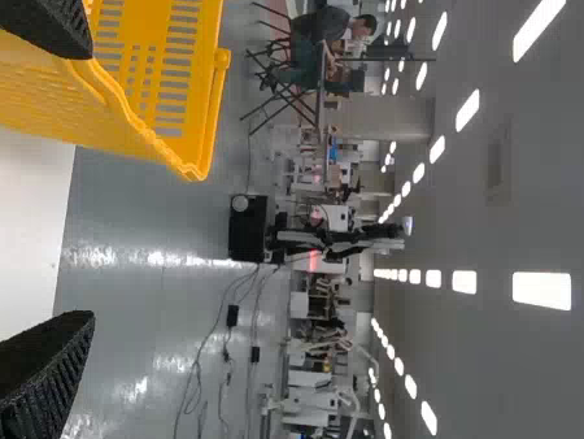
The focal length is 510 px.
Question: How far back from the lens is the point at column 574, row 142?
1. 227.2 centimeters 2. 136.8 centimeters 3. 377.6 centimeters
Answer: 3. 377.6 centimeters

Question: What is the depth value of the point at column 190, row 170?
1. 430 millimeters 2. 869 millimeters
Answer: 1. 430 millimeters

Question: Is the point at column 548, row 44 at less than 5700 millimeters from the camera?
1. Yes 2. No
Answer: 1. Yes

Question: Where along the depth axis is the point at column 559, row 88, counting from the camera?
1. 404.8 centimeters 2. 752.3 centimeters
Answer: 1. 404.8 centimeters

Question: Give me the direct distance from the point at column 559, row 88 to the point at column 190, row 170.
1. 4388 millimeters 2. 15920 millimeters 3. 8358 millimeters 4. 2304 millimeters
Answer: 1. 4388 millimeters

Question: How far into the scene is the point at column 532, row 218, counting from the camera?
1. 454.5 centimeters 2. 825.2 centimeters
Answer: 1. 454.5 centimeters

